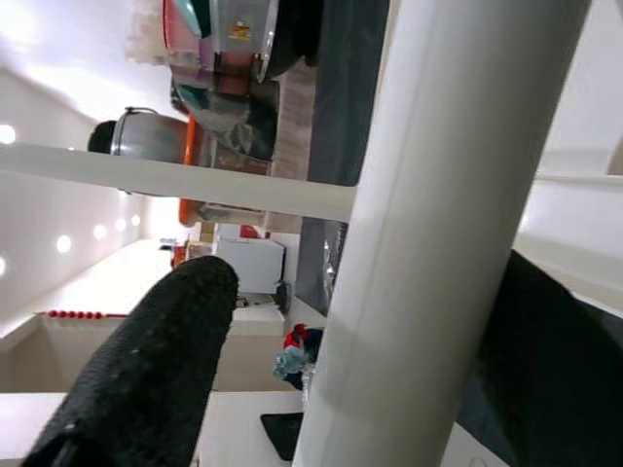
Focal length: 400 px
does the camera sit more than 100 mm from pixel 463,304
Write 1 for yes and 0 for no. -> 0
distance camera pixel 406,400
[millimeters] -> 74 mm
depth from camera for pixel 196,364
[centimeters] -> 6.9 cm
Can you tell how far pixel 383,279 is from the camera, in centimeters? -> 7.5 cm
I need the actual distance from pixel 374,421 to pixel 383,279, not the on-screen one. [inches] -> 1.1 in
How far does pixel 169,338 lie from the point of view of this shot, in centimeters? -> 6.5 cm
